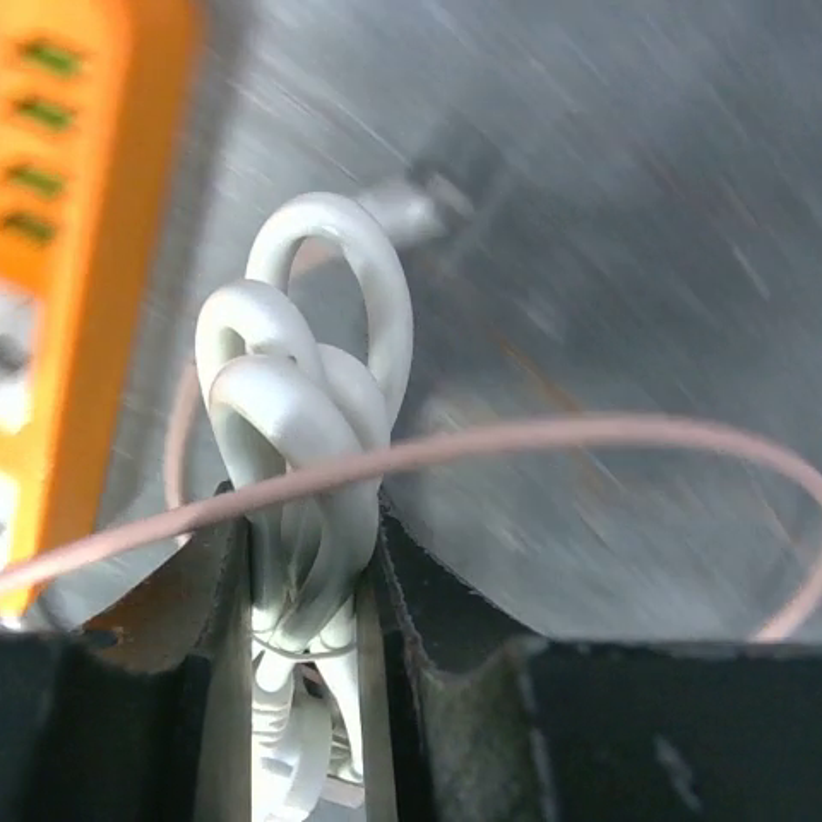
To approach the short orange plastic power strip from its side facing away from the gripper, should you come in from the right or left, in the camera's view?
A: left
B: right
A
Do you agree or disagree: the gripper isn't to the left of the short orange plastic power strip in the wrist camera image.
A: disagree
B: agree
B
